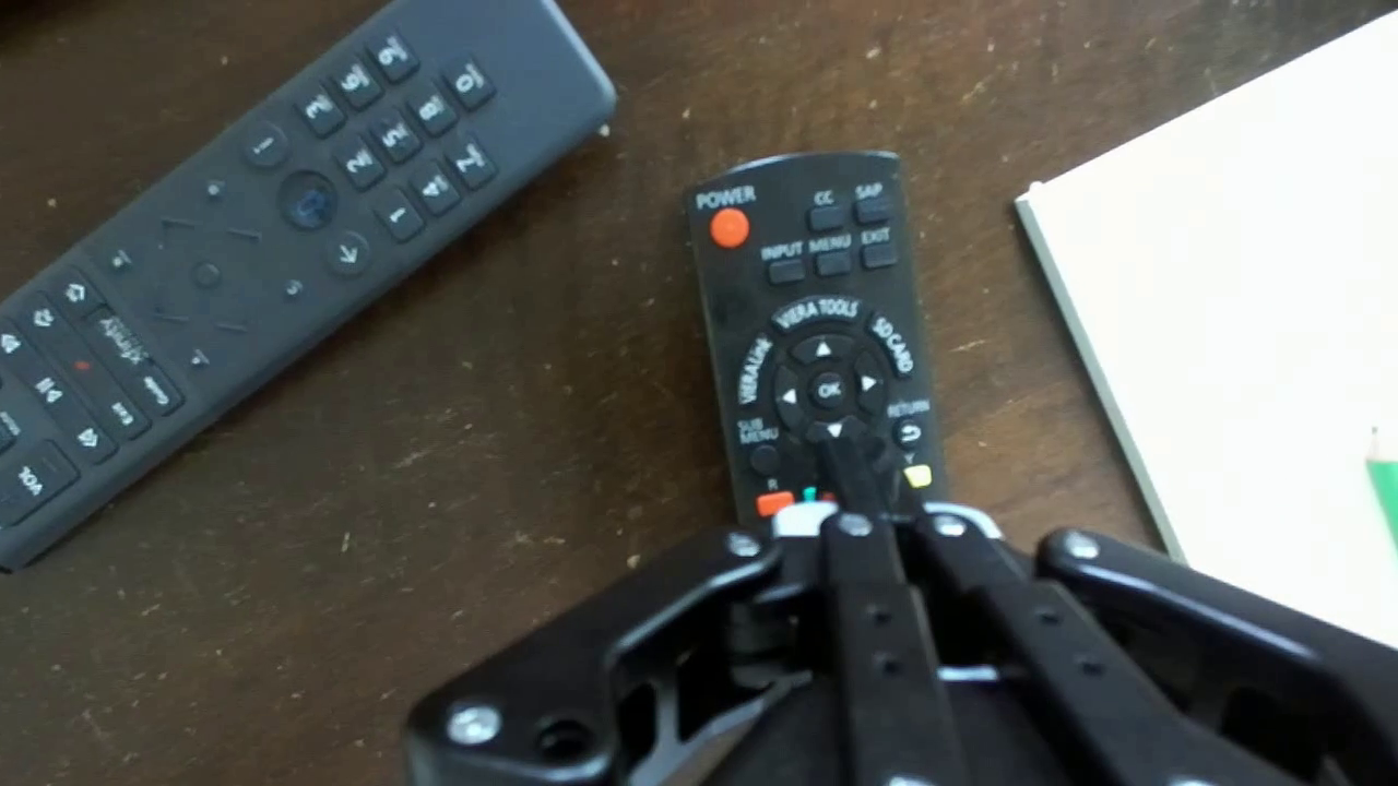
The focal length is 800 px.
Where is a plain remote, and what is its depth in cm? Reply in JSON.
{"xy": [386, 149], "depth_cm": 16.6}
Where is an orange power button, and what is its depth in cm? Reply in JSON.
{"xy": [730, 227], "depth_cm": 17.3}
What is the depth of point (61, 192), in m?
0.184
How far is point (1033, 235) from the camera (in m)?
0.203
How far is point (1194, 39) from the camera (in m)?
0.204
